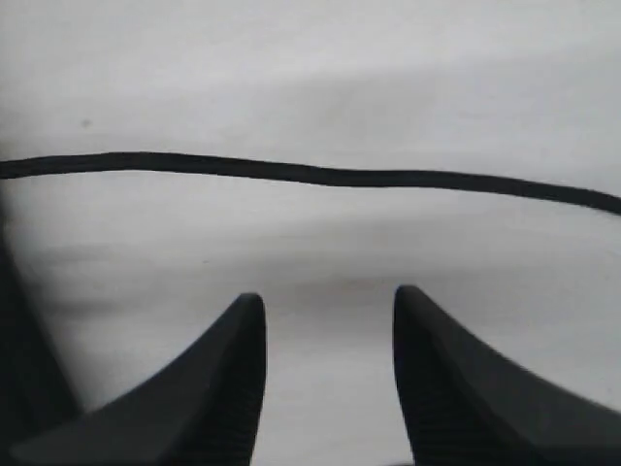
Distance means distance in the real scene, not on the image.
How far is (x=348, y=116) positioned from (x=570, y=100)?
8.2 centimetres

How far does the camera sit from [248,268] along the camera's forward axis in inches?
7.89

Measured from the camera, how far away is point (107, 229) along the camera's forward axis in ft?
0.663

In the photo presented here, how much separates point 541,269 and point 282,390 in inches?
4.67

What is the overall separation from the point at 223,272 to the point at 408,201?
82 millimetres

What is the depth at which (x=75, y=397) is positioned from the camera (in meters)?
0.217

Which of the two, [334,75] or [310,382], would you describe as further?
[310,382]

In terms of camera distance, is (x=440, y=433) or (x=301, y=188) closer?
(x=440, y=433)

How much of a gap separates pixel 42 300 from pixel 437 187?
0.175 m

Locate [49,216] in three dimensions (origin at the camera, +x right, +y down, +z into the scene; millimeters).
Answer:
(-109, 1, 203)

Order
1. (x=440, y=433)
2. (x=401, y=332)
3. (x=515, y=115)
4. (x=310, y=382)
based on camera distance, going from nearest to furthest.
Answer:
(x=440, y=433) < (x=401, y=332) < (x=515, y=115) < (x=310, y=382)

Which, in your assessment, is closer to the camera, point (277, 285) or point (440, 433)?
point (440, 433)

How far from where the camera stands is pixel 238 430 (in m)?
0.089

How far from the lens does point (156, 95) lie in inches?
7.53

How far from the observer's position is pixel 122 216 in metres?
0.201

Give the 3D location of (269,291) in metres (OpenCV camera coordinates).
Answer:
(-0.017, 0.033, 0.202)

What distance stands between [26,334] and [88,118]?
94mm

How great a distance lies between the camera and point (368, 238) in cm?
19.4

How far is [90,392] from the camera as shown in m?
0.217

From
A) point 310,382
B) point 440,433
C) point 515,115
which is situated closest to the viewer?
point 440,433

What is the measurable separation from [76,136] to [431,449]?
0.175 m

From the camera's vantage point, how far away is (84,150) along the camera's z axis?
0.646 feet

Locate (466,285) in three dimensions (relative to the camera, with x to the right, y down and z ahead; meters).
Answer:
(0.063, 0.029, 0.194)
